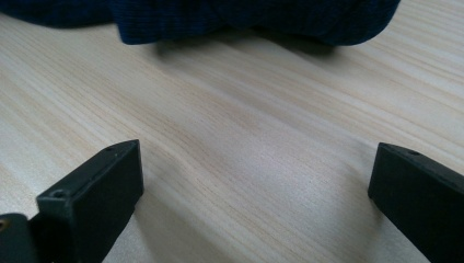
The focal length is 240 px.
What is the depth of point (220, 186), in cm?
10.0
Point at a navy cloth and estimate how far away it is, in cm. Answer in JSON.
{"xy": [341, 22], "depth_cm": 11.2}
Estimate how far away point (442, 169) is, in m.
0.063
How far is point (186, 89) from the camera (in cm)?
12.2
